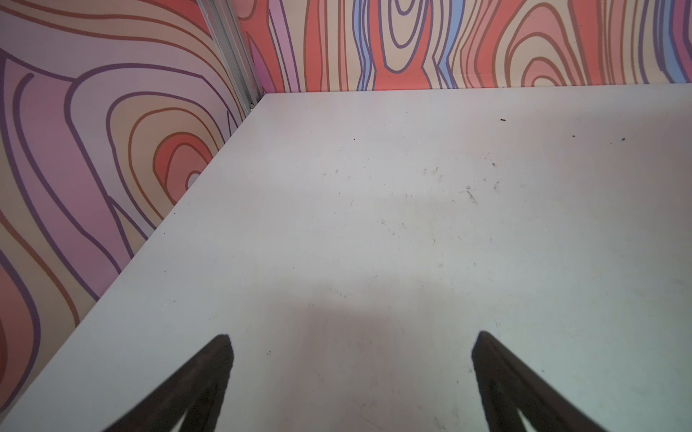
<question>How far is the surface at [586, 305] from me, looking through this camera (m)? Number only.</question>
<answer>0.155</answer>
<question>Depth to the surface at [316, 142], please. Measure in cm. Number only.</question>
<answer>31.4</answer>
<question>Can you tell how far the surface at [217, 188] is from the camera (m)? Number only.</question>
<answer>0.279</answer>
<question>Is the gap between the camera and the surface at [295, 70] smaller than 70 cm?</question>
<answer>yes</answer>
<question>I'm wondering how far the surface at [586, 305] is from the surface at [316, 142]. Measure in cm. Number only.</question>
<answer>28.8</answer>
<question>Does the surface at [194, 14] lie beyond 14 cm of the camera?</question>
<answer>yes</answer>
